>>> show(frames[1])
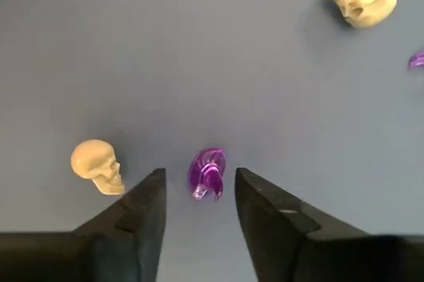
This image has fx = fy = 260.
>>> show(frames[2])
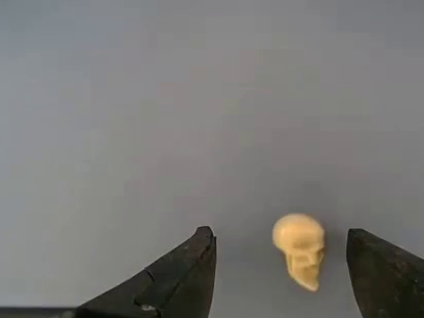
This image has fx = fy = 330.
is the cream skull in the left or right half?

right

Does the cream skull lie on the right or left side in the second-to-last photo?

left

